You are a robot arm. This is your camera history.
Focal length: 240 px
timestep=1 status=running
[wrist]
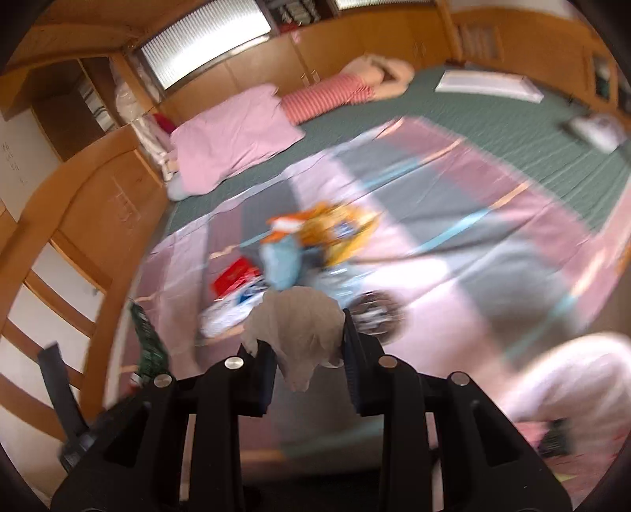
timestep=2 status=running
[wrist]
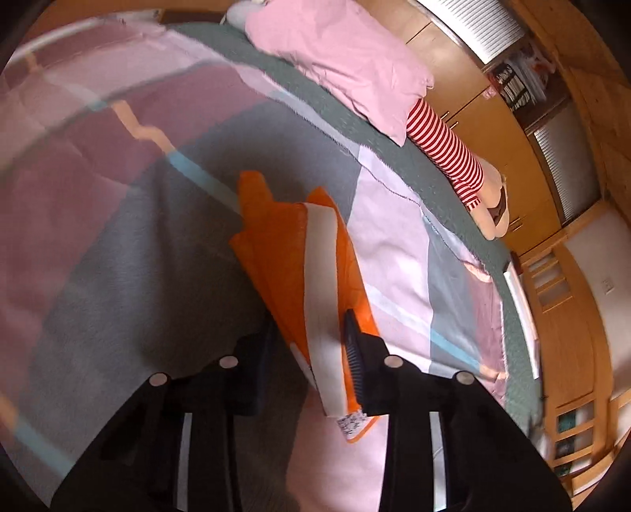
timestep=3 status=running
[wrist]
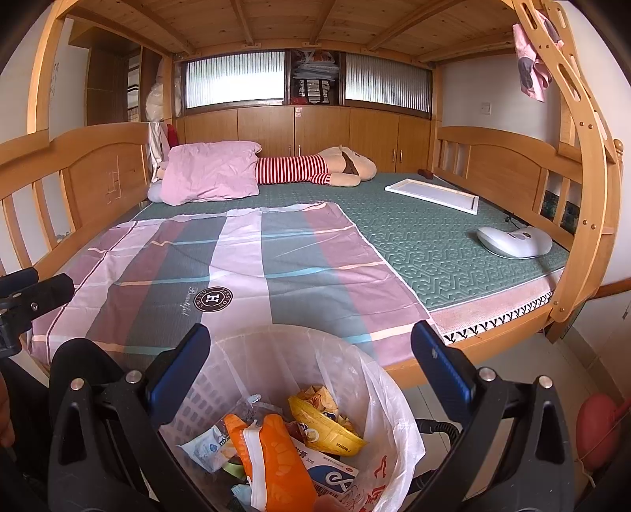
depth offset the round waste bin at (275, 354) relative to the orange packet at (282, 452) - 10.0cm
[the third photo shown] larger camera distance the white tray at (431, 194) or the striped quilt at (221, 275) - The white tray
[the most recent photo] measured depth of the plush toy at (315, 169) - 124.4cm
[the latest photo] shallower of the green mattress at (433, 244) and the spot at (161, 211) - The green mattress at (433, 244)
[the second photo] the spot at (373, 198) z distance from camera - 27.3cm
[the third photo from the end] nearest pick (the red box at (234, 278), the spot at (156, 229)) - The red box at (234, 278)
